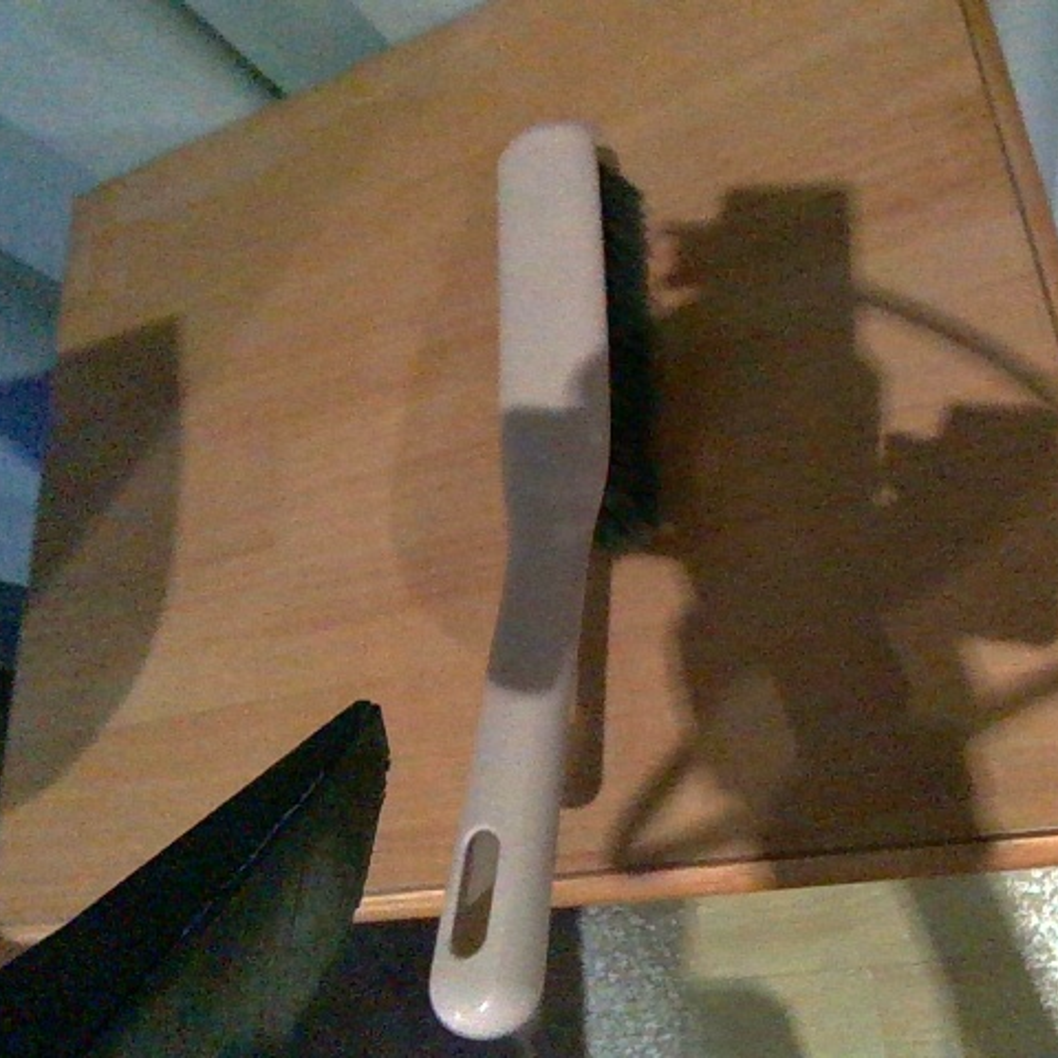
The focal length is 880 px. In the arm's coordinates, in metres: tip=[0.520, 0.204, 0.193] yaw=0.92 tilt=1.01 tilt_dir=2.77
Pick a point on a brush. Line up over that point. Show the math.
Brush: at (549, 505)
Going straight down, the gripper lands at: (939, 859)
Offset right in the image ≈ -0.101 m
Offset up in the image ≈ 0.104 m
Image right, in the arm's axes = (cos(yaw), sin(yaw)) = (cos(0.92), sin(0.92)) = (0.606, 0.796)
Image up, in the arm's axes = (-sin(yaw), cos(yaw)) = (-0.796, 0.606)
Move = offset right × image right + offset up × image up = -0.101 × (0.606, 0.796) + 0.104 × (-0.796, 0.606) = (-0.144, -0.017) m
Target = tip + move = (0.520, 0.204) + (-0.144, -0.017) = (0.376, 0.187) m
Length of the move = √((-0.144)² + (-0.017)²) = 0.145 m
Lined up before the move (within 0.02 m)? 0.145 ≥ 0.02, so no
